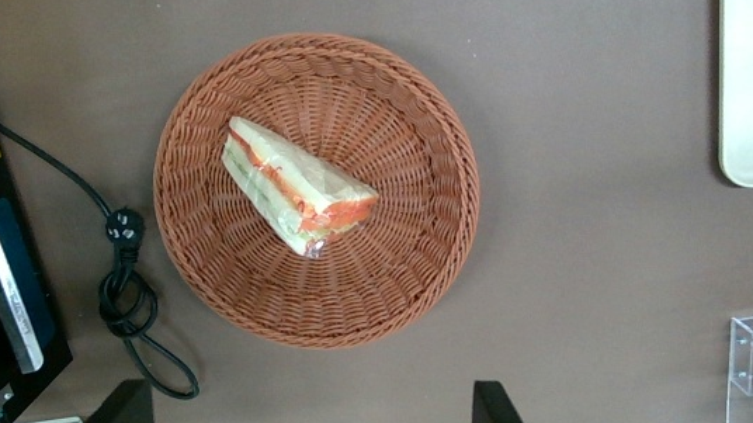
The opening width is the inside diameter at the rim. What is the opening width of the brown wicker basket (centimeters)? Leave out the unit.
27.5
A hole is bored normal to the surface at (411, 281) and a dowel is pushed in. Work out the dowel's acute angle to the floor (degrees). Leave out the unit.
37
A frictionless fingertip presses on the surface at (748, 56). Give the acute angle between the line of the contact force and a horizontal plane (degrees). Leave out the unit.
88
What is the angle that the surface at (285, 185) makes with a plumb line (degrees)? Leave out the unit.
45
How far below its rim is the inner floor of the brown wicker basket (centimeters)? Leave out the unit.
4.1
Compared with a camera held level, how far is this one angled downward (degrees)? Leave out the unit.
73
